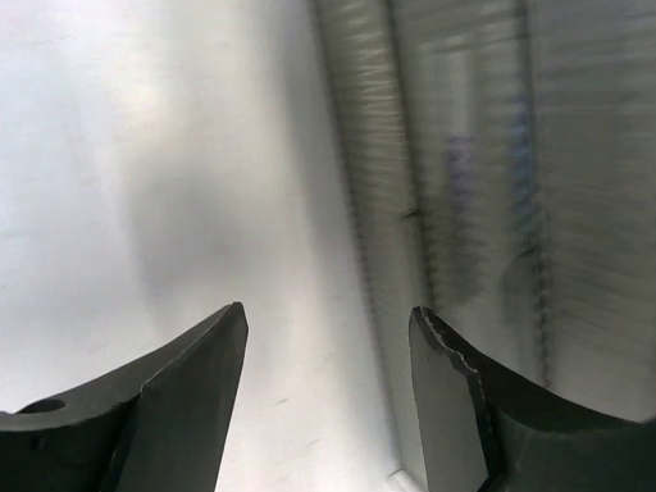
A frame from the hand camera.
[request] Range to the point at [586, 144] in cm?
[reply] approximately 10.3 centimeters
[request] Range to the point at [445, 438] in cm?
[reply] approximately 10.0 centimeters
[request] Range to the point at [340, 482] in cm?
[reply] approximately 25.0 centimeters
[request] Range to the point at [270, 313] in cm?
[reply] approximately 21.6 centimeters
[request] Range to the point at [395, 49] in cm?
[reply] approximately 15.3 centimeters
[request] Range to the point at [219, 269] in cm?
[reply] approximately 20.3 centimeters
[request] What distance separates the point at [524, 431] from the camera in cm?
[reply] approximately 5.9 centimeters
